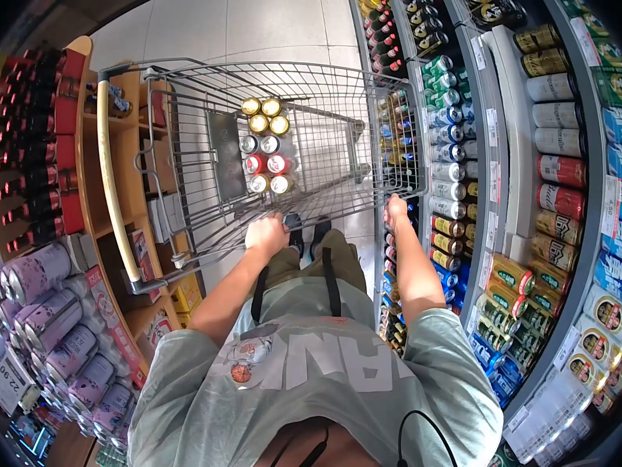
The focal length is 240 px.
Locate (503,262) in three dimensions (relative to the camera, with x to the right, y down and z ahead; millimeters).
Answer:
(523, 74, 486)

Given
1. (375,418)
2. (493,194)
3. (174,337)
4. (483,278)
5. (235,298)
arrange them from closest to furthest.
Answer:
(375,418) → (174,337) → (235,298) → (493,194) → (483,278)

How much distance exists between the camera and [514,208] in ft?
1.584

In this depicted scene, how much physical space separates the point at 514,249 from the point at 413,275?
0.375 meters

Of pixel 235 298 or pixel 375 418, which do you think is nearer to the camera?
pixel 375 418

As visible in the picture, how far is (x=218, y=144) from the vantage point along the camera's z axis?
0.594 metres

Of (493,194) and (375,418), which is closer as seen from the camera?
(375,418)

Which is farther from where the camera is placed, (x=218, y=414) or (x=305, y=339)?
(x=305, y=339)

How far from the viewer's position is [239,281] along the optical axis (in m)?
0.451

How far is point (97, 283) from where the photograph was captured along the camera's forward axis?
1.664ft

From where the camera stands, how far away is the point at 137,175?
0.792 meters

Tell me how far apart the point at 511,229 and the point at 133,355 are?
4.280ft

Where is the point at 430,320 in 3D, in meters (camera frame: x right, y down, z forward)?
(0.186, 0.133, 0.320)

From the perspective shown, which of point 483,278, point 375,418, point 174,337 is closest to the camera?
point 375,418

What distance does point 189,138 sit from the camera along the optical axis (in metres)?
1.177

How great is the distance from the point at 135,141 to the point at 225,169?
22.48 inches

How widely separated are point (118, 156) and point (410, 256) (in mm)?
1154

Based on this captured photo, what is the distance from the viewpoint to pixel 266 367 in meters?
0.261

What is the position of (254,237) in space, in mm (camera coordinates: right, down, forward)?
(-130, 9, 536)

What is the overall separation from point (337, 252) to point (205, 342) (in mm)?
499

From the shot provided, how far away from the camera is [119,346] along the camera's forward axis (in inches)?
21.33

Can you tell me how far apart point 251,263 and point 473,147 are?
785 millimetres

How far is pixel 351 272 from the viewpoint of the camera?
686 millimetres
